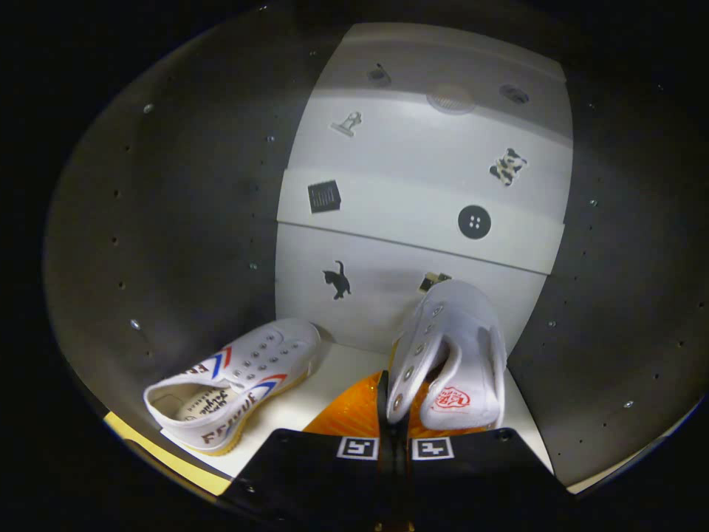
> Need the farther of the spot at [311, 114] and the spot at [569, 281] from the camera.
spot at [311, 114]
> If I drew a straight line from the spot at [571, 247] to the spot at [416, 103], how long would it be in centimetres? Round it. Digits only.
27
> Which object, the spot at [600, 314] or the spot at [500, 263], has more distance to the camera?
spot at [500, 263]
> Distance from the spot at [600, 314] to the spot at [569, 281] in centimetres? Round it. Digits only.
7
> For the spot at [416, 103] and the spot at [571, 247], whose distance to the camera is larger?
spot at [416, 103]
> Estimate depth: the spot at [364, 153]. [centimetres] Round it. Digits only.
25
